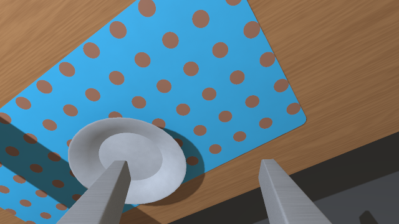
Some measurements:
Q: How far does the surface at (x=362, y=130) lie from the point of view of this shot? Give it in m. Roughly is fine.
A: ~0.35 m.
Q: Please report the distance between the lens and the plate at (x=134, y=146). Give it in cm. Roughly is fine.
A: ~35 cm.
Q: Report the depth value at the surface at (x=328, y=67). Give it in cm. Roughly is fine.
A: ~30 cm.
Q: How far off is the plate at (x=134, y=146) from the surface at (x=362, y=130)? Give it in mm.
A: ~341 mm.
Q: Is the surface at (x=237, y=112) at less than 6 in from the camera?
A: No.
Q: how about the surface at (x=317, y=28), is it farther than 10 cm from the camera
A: Yes.
